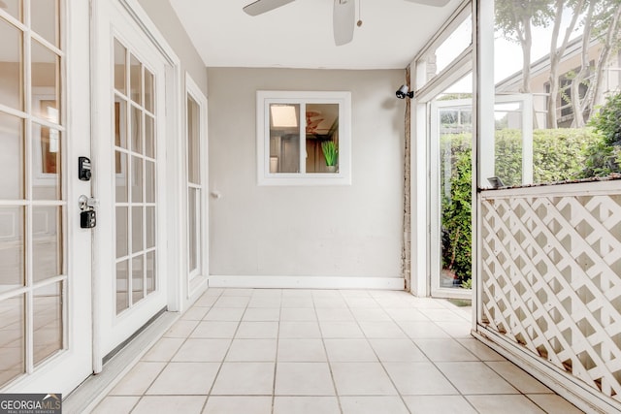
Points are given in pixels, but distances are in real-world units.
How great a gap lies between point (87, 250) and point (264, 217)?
2232 millimetres

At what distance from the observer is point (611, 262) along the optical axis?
4.63ft

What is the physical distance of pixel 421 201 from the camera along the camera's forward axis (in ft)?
11.3

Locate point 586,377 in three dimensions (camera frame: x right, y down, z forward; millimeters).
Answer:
(1292, 799, 1517)

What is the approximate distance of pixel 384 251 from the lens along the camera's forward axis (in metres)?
3.78

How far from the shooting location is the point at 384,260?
3.78 m

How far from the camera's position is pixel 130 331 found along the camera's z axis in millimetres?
2092

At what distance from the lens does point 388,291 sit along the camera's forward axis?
12.1 ft

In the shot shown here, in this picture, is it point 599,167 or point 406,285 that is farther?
point 406,285

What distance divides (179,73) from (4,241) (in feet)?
6.82

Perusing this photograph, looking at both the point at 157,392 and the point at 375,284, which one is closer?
the point at 157,392

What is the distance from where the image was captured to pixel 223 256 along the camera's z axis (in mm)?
3762

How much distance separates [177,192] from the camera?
272 cm

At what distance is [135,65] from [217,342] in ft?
6.55

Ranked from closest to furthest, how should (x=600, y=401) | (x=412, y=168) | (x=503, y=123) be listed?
1. (x=600, y=401)
2. (x=503, y=123)
3. (x=412, y=168)

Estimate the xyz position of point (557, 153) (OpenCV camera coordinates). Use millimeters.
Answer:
(1569, -339, 2059)

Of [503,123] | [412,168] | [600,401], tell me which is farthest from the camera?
[412,168]

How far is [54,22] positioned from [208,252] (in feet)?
8.69

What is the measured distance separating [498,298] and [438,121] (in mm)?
1942

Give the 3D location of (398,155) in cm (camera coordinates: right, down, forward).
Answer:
(102, -60, 377)

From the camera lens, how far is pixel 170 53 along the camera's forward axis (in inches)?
102

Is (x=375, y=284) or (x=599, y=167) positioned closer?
(x=599, y=167)

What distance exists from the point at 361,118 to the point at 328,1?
1432 mm
